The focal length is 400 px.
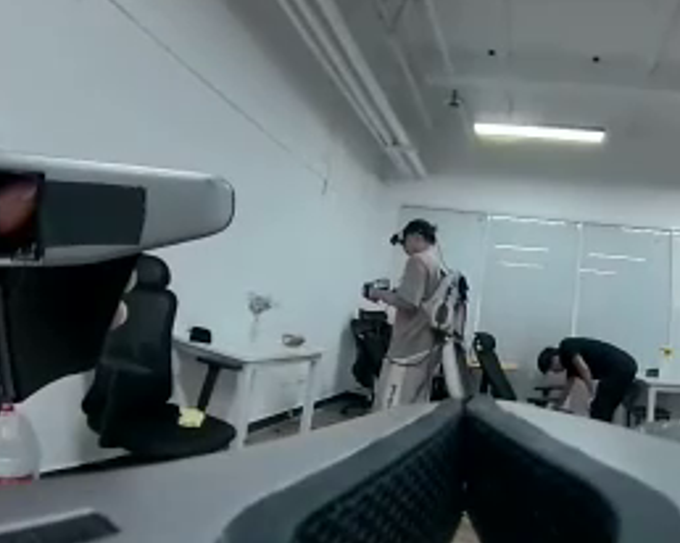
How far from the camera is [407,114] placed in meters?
4.264

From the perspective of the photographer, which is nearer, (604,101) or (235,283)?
(235,283)

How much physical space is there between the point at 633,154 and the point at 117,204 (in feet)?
16.126

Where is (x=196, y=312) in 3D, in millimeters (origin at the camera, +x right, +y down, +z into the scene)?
(-840, 244, 2439)

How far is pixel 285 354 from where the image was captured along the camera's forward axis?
2388mm

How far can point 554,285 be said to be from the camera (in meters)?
3.768

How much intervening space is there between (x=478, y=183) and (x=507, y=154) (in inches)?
19.49

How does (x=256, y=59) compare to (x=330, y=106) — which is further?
(x=330, y=106)

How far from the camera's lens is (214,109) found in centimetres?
227.8

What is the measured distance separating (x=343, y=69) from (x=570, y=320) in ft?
10.599

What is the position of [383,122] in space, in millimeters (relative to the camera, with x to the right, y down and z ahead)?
(339, -1303, 3374)

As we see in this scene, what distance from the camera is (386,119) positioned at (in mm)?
3310

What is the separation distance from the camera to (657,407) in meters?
3.050

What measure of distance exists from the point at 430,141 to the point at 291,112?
220.7 cm

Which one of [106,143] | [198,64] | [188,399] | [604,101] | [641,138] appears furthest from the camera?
[641,138]

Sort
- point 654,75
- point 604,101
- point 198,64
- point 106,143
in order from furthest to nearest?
point 604,101
point 654,75
point 198,64
point 106,143

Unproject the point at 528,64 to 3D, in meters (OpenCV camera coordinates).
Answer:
(1.719, -1.989, 3.181)

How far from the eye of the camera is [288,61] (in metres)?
2.771

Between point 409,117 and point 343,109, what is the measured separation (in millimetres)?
1031

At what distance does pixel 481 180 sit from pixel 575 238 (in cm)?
127.5

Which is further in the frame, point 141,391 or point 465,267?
point 465,267

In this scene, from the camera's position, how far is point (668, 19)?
6.671 feet

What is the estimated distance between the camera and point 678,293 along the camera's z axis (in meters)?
3.186
